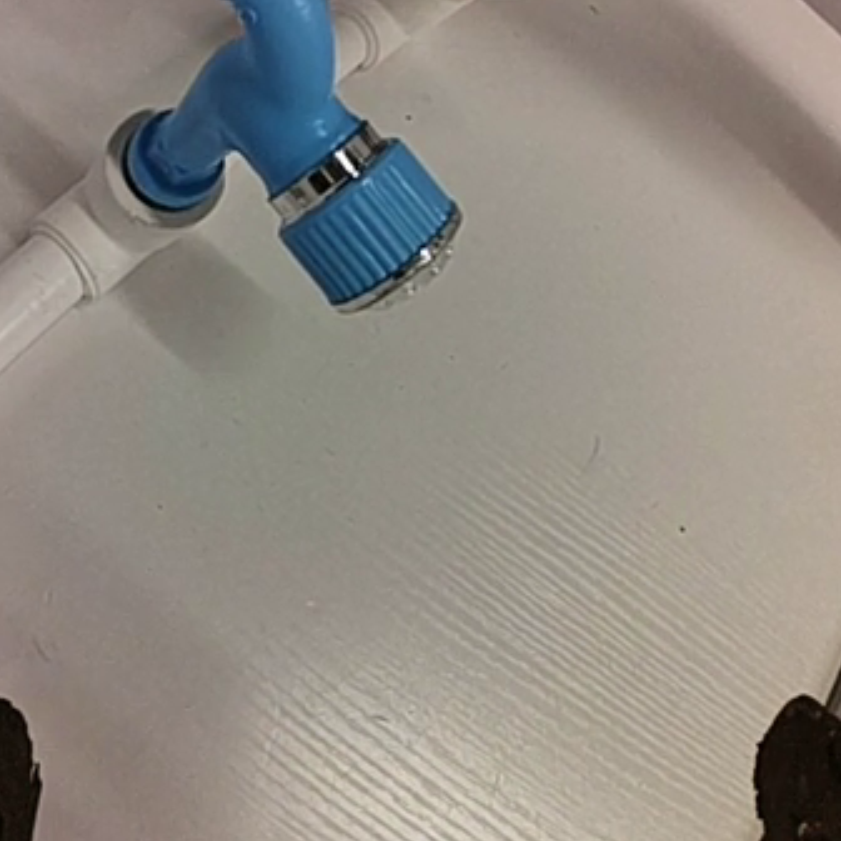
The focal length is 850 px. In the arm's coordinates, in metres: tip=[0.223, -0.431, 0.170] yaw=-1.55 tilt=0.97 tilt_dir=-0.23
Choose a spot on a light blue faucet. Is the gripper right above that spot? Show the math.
Light blue faucet: at (366, 221)
Spot straight below the gripper: (222, 732)
Gap right in the image ≈ 0.008 m
Gap up in the image ≈ 0.108 m
Image right, in the arm's axes = (cos(yaw), sin(yaw)) = (cos(-1.55), sin(-1.55)) = (0.021, -1.000)
Image up, in the arm's axes = (-sin(yaw), cos(yaw)) = (1.000, 0.021)
Move = gap right × image right + gap up × image up = 0.008 × (0.021, -1.000) + 0.108 × (1.000, 0.021) = (0.108, -0.006) m
Target = tip + move = (0.223, -0.431) + (0.108, -0.006) = (0.331, -0.437) m
Distance to move = √(0.108² + (-0.006)²) = 0.108 m
Lined up (within 0.02 m)? 0.108 ≥ 0.02, so no
